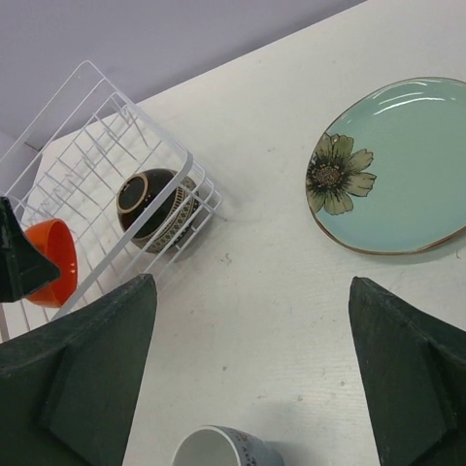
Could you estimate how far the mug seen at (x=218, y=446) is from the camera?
around 34.4cm
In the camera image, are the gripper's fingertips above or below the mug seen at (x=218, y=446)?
above
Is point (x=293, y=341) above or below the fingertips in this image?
below
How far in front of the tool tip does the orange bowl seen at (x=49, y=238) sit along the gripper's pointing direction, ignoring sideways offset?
around 23.3cm
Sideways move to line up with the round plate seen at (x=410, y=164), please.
right by 15.5cm
